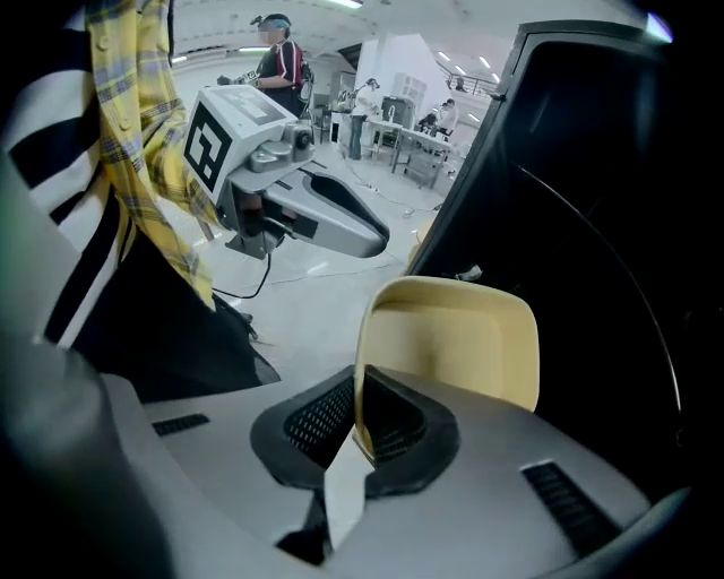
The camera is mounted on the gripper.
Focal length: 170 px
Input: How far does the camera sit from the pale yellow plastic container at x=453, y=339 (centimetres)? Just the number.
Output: 13.9
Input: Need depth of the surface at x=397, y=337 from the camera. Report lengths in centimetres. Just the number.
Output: 13.6
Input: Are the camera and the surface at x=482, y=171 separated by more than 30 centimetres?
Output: No
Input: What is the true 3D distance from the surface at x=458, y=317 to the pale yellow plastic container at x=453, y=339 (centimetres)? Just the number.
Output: 2.1
